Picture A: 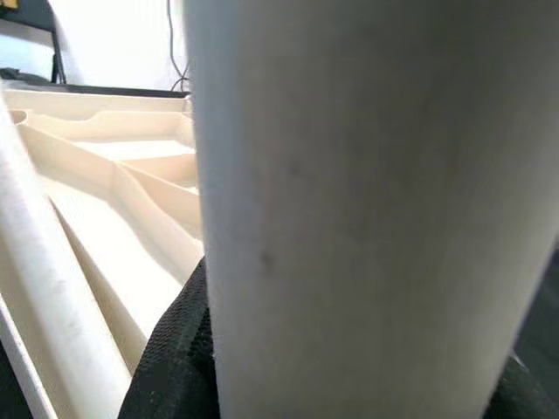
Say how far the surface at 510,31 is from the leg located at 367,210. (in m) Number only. 0.028
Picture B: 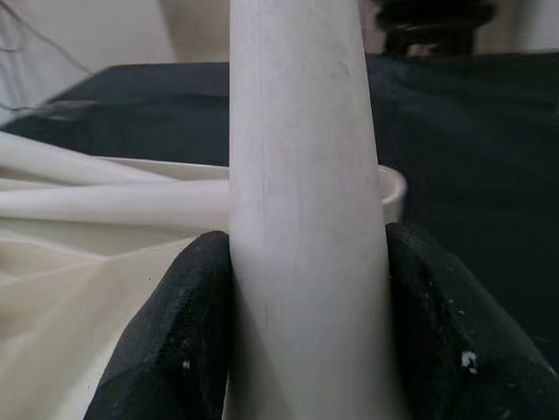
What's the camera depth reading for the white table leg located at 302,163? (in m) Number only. 0.079
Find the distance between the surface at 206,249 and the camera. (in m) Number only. 0.081
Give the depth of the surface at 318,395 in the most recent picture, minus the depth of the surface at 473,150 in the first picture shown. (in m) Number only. 0.025
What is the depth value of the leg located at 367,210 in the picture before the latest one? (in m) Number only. 0.050
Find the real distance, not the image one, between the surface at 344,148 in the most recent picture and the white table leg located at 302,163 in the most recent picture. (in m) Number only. 0.009
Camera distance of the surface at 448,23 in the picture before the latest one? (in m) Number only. 0.044
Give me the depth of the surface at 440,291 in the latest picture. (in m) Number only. 0.065
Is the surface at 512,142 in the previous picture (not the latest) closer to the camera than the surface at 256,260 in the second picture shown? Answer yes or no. Yes.
